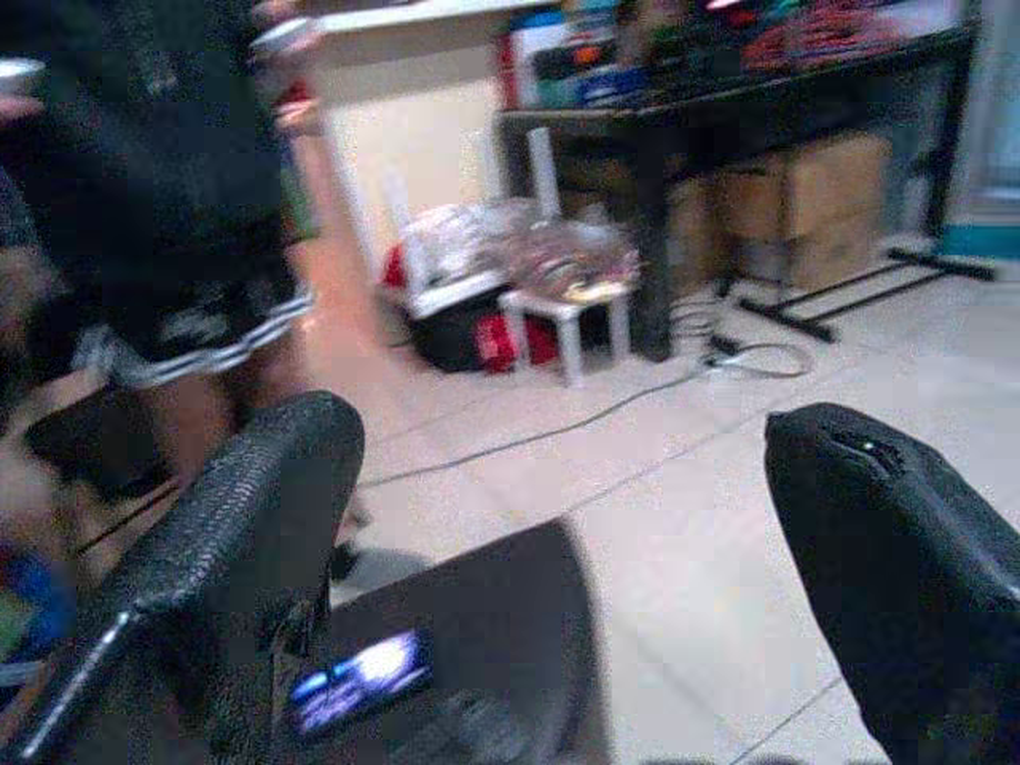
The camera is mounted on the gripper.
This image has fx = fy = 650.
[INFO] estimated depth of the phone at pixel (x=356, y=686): 62.8 centimeters
